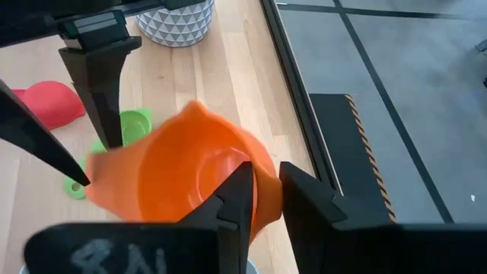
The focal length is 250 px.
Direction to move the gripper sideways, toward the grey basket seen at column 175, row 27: left.
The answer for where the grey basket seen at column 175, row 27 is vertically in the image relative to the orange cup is up.
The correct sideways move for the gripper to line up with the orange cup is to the left.
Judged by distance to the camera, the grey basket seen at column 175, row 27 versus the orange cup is farther.
